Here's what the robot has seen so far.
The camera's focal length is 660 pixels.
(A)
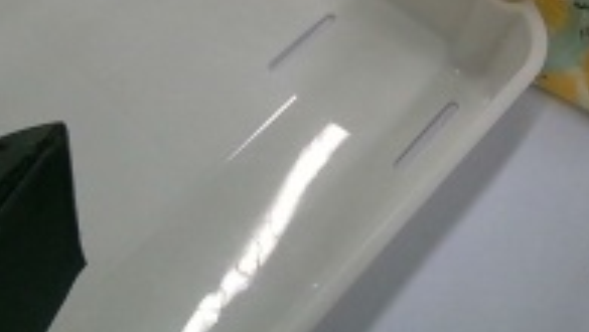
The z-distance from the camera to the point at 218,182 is 213 mm.
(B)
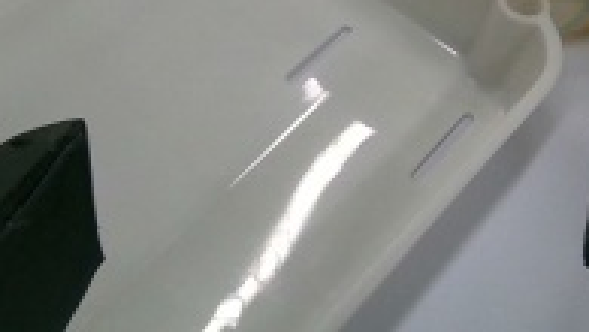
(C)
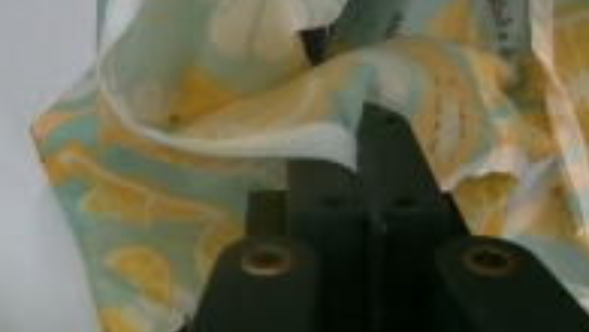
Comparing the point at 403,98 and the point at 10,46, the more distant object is the point at 10,46.
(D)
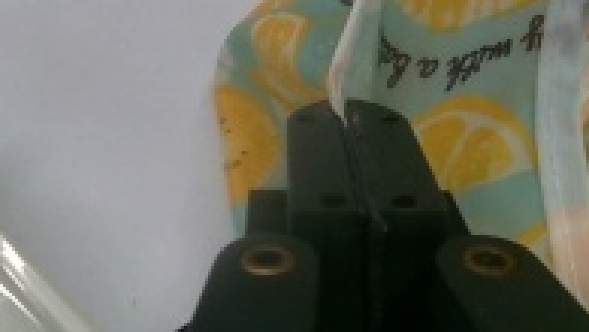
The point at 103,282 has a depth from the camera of 214 mm.
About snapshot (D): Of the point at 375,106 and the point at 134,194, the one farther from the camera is the point at 134,194.
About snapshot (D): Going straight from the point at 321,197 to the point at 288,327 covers 25 mm.
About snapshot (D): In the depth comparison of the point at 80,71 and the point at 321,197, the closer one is the point at 321,197.
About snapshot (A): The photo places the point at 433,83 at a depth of 233 mm.
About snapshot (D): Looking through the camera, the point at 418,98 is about 125 mm away.
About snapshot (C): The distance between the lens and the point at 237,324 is 64 mm.
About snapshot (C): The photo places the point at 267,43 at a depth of 118 mm.
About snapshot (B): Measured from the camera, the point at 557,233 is 215 mm away.
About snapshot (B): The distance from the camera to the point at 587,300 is 206 mm.
